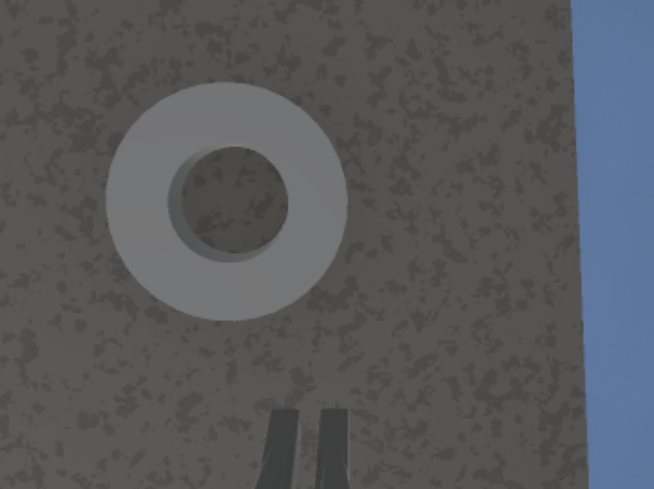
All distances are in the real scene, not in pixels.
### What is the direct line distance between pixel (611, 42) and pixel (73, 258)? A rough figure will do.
The 3D distance between pixel (611, 42) and pixel (73, 258) comes to 175 mm.

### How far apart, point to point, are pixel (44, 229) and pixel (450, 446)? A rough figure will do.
The distance separating pixel (44, 229) and pixel (450, 446) is roughly 142 mm.

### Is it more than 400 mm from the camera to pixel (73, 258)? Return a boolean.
False

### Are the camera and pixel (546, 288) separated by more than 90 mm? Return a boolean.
True

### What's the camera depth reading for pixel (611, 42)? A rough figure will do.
The z-distance from the camera to pixel (611, 42) is 180 mm.

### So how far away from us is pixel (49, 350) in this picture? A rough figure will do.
The camera's distance to pixel (49, 350) comes out to 183 mm.

